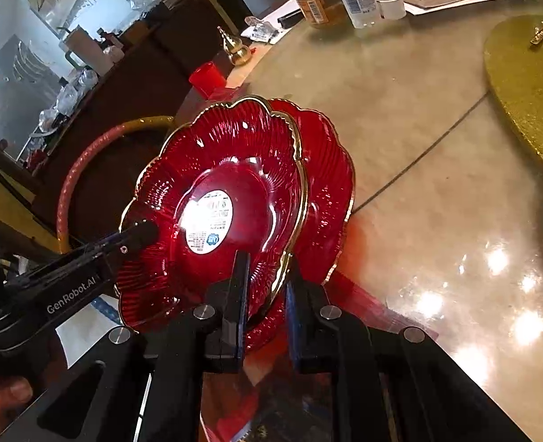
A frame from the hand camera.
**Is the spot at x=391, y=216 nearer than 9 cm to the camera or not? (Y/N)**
N

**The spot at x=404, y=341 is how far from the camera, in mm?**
Roughly 69 mm from the viewpoint.

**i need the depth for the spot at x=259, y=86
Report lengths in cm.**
Close to 36.5 cm.

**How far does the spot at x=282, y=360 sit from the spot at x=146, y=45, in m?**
Close to 1.264 m.

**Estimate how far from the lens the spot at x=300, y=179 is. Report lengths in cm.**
It's about 13.3 cm away.

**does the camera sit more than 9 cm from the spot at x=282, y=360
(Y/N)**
Y

